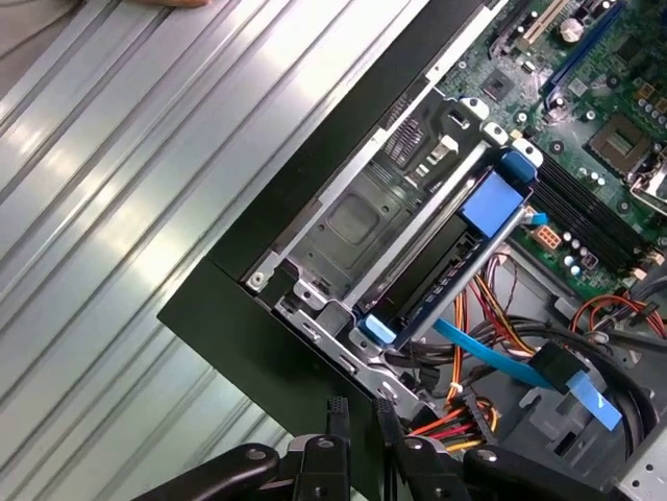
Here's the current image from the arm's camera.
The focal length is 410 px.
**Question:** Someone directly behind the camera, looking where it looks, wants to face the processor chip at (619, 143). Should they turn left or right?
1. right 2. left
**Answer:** 1

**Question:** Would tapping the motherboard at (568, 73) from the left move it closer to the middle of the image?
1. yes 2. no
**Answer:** 2

